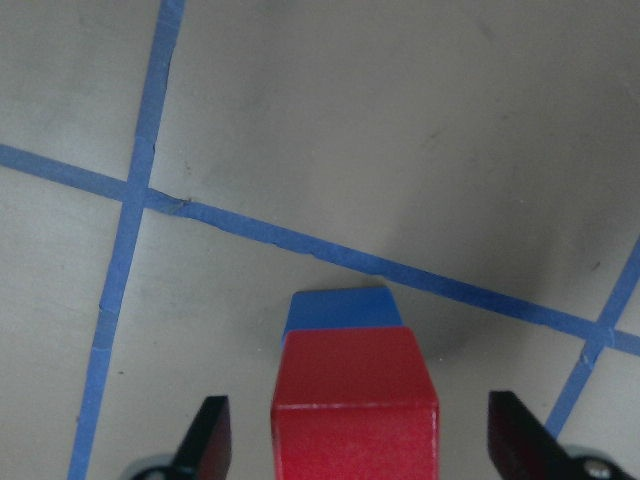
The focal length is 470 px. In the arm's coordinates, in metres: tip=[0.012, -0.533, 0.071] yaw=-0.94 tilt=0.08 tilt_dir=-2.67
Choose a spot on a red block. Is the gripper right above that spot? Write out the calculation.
Red block: at (354, 409)
Going straight down, the gripper lands at: (356, 407)
Error right in the picture ≈ -0.002 m
Error up in the picture ≈ 0.015 m
Picture right, in the arm's axes = (cos(yaw), sin(yaw)) = (cos(-0.94), sin(-0.94)) = (0.590, -0.808)
Picture up, in the arm's axes = (-sin(yaw), cos(yaw)) = (0.808, 0.590)
Move = error right × picture right + error up × picture up = -0.002 × (0.590, -0.808) + 0.015 × (0.808, 0.590) = (0.011, 0.010) m
New position = tip + move = (0.012, -0.533) + (0.011, 0.010) = (0.023, -0.523) m
Distance to move = √(0.011² + 0.010²) = 0.015 m
Lined up (within 0.02 m)? 0.015 < 0.02, so yes
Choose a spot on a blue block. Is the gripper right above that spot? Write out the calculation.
Blue block: at (350, 307)
Going straight down, the gripper lands at: (356, 407)
Error right in the picture ≈ 0.001 m
Error up in the picture ≈ 0.018 m
Picture right, in the arm's axes = (cos(yaw), sin(yaw)) = (cos(-0.94), sin(-0.94)) = (0.590, -0.808)
Picture up, in the arm's axes = (-sin(yaw), cos(yaw)) = (0.808, 0.590)
Move = error right × picture right + error up × picture up = 0.001 × (0.590, -0.808) + 0.018 × (0.808, 0.590) = (0.015, 0.010) m
New position = tip + move = (0.012, -0.533) + (0.015, 0.010) = (0.027, -0.523) m
Distance to move = √(0.015² + 0.010²) = 0.018 m
Lined up (within 0.02 m)? 0.018 < 0.02, so yes
